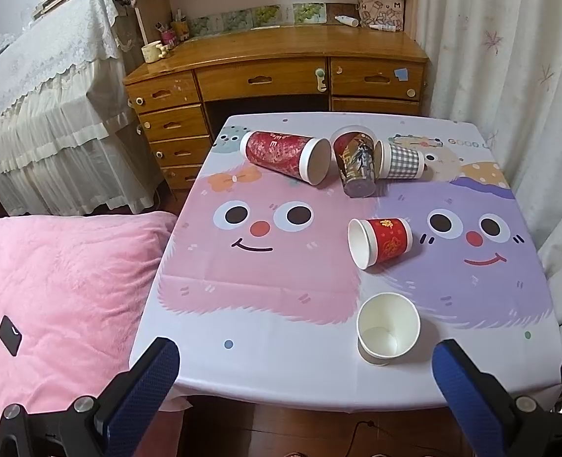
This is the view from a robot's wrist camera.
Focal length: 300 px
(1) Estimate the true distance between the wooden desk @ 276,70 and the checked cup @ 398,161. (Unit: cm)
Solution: 79.1cm.
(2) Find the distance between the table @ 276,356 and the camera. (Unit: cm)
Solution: 38.8cm.
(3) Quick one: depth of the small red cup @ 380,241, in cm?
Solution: 41.6cm.
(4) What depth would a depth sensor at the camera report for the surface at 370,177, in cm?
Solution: 52.3cm.
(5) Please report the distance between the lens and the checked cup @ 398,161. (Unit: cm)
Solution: 54.3cm.
